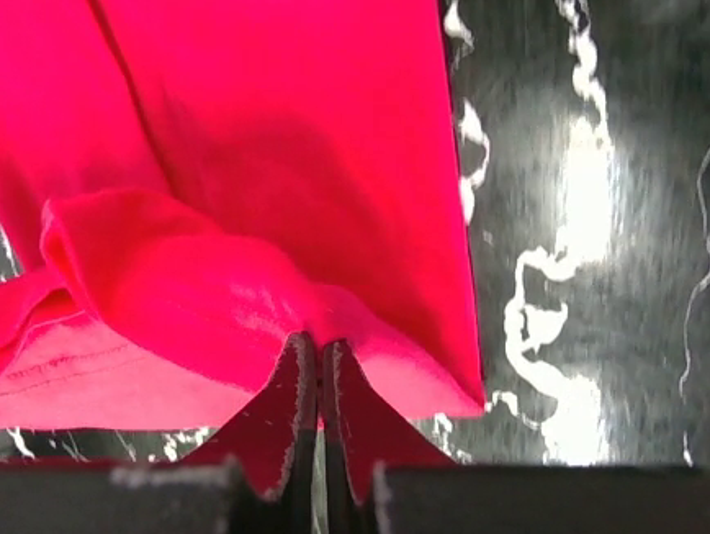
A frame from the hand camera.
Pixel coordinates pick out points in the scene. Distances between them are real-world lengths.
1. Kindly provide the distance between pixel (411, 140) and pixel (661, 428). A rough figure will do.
Around 16 centimeters.
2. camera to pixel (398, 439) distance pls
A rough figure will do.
The camera is 9 centimeters from pixel (398, 439).
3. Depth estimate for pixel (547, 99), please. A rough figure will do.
Approximately 21 centimeters.
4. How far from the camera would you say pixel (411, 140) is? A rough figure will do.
Looks like 22 centimeters.
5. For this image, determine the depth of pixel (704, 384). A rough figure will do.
Looks like 25 centimeters.
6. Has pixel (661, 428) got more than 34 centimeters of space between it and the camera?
No.
